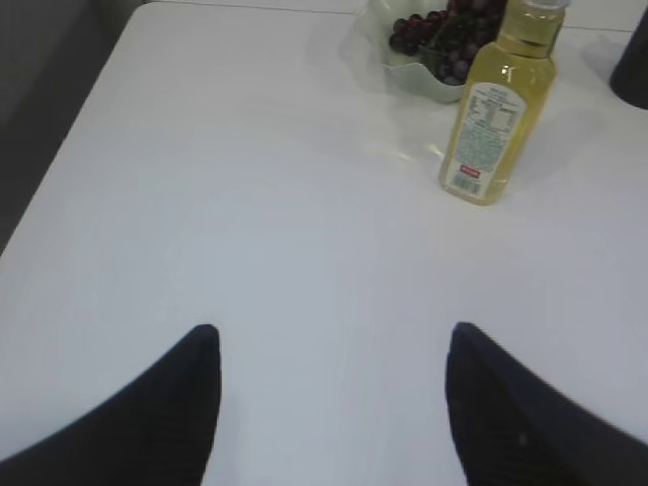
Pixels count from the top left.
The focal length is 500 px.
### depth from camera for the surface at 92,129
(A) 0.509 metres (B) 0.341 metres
A

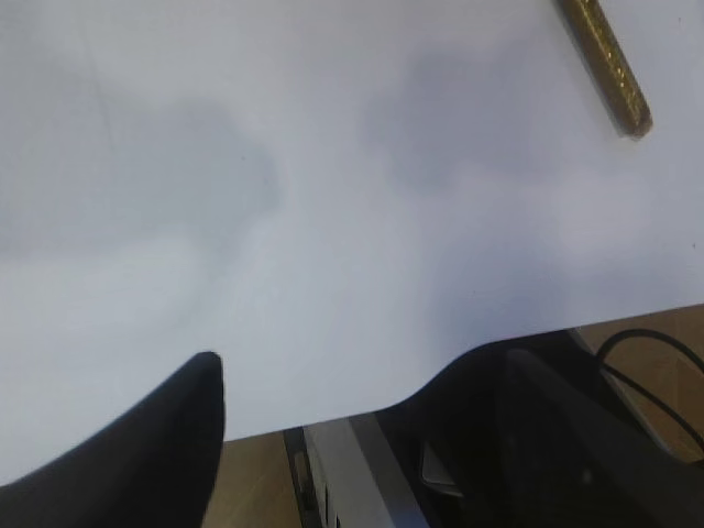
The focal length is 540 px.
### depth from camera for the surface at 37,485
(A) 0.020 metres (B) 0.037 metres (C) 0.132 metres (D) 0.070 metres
D

